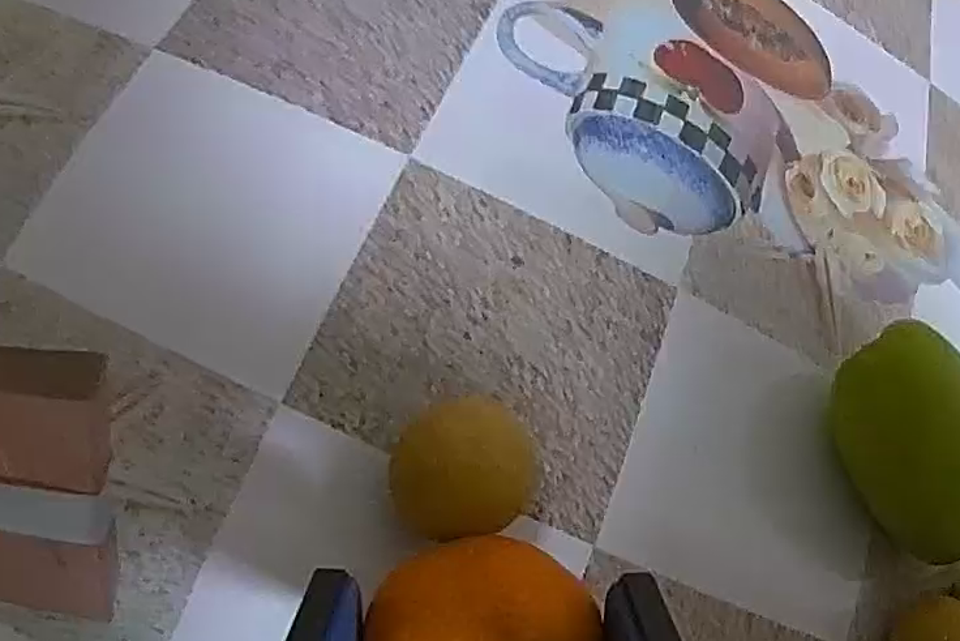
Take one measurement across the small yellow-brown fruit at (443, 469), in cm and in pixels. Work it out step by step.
Actual size ≈ 2.6 cm
Edges: (387, 477), (539, 457)
Apparent size = √((539 − 387)² + (477 − 457)²) = 153 px
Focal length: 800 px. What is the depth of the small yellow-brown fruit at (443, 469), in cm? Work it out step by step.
Distance = focal length × actual size ÷ apparent size = 800 × 2.6 ÷ 153 = 13.6 cm
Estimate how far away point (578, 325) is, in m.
0.167
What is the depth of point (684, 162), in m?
0.185
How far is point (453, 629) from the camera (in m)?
0.111
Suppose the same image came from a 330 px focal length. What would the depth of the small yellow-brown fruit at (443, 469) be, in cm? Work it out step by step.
Distance = focal length × actual size ÷ apparent size = 330 × 2.6 ÷ 153 = 5.6 cm
